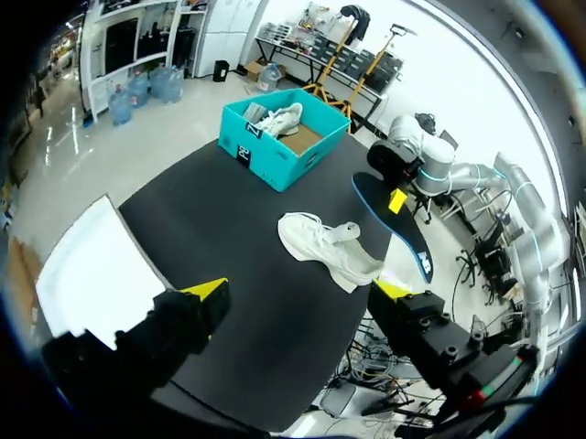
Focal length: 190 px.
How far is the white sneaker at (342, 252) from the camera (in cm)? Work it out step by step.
True size ~ 26.9 cm
Endpoints: (284, 214), (377, 275)
Apparent size = sqrt((377 - 284)**2 + (275 - 214)**2) = 111 px
Distance from the camera = focal length * true size / apparent size = 190 * 26.9 / 111 = 46.0 cm
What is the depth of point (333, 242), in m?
0.415
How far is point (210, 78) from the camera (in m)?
2.333
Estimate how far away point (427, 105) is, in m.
2.150
